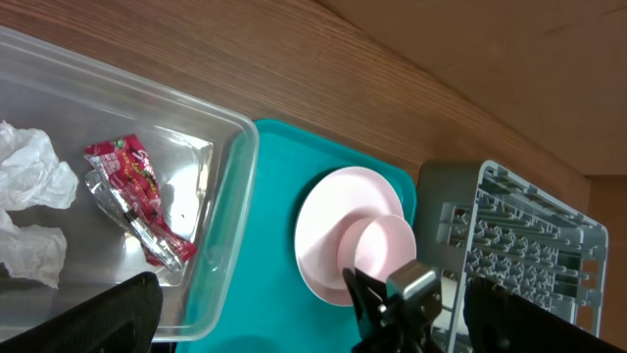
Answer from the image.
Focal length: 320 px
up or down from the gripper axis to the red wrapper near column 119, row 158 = down
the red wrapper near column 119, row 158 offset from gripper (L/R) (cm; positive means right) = -17.5
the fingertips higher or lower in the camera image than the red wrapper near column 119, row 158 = lower
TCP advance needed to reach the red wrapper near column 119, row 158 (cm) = 19.1
